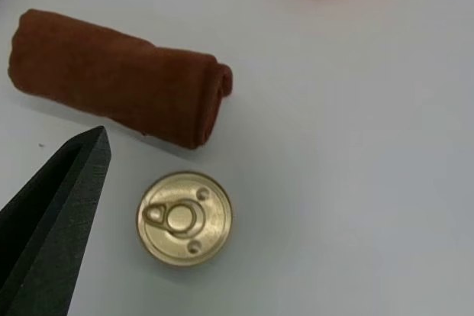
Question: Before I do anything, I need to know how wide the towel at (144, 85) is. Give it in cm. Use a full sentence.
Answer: The width across the towel at (144, 85) works out to 6.1 cm.

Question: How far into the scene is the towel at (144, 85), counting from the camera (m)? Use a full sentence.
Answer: Along the camera's viewing axis, the towel at (144, 85) is 0.342 m out.

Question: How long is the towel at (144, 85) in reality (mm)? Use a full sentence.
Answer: From one end to the other, the towel at (144, 85) is roughly 153 mm.

